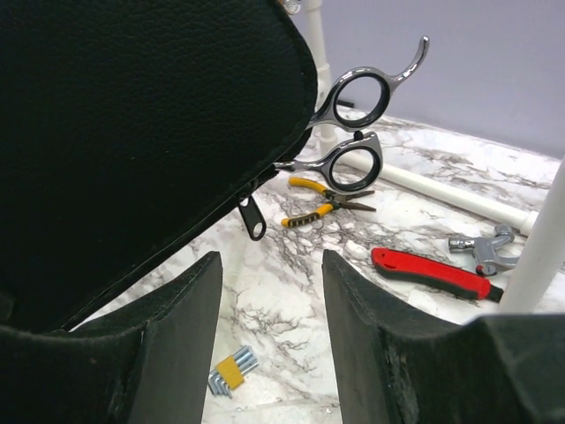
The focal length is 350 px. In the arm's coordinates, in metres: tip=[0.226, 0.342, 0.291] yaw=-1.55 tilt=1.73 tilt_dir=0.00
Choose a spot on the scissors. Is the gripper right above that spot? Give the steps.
Scissors: at (367, 141)
Spot straight below the gripper: (270, 259)
Offset right in the image ≈ 0.048 m
Offset up in the image ≈ 0.033 m
Image right, in the arm's axes = (cos(yaw), sin(yaw)) = (cos(-1.55), sin(-1.55)) = (0.021, -1.000)
Image up, in the arm's axes = (-sin(yaw), cos(yaw)) = (1.000, 0.021)
Move = offset right · image right + offset up · image up = 0.048 · (0.021, -1.000) + 0.033 · (1.000, 0.021) = (0.034, -0.047) m
New position = tip + move = (0.226, 0.342) + (0.034, -0.047) = (0.260, 0.295) m
Length of the move = √(0.034² + (-0.047)²) = 0.058 m
Lined up (within 0.02 m)? 0.058 ≥ 0.02, so no
